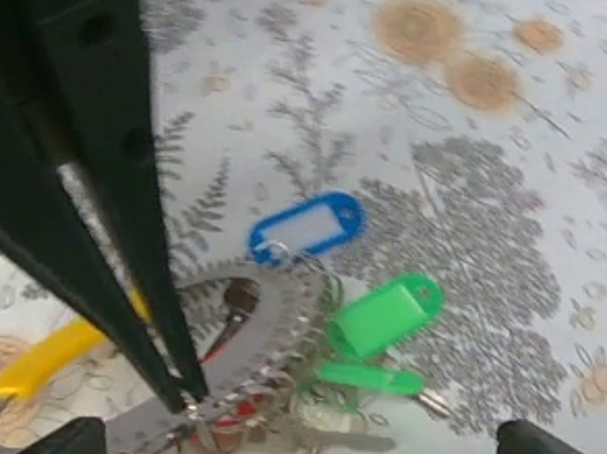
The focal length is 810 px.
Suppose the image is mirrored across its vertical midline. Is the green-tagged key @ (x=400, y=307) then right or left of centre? left
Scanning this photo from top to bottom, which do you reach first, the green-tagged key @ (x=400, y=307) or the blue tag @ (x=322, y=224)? the blue tag
